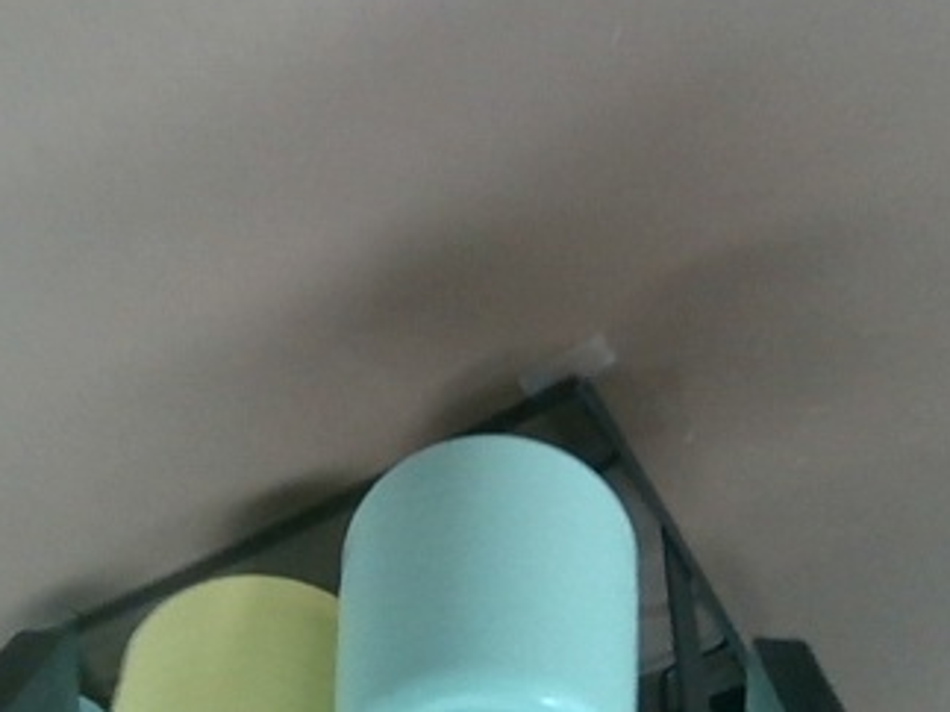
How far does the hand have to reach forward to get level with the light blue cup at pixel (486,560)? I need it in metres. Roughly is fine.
0.06

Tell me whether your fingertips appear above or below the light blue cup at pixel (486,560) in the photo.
below

